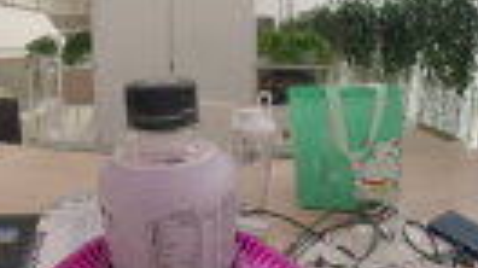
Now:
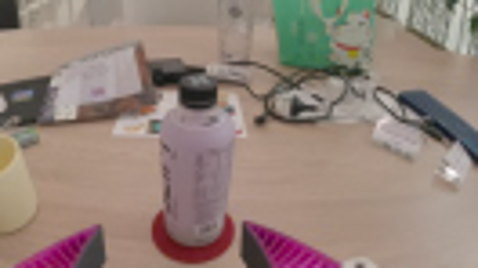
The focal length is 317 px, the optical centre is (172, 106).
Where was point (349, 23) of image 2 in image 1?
[377, 155]
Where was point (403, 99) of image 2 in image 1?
[432, 228]
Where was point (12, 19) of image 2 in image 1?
[12, 131]
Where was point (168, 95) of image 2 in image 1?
hidden
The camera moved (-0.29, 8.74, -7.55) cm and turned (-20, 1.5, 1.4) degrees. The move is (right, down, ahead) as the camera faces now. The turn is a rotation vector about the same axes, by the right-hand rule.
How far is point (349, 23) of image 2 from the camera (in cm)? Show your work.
In image 1: (377, 155)
Lens distortion: too large to triangulate
Depth ≈ 62.5 cm
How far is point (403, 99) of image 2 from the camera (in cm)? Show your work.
In image 1: (432, 228)
Lens distortion: too large to triangulate
Depth ≈ 56.0 cm
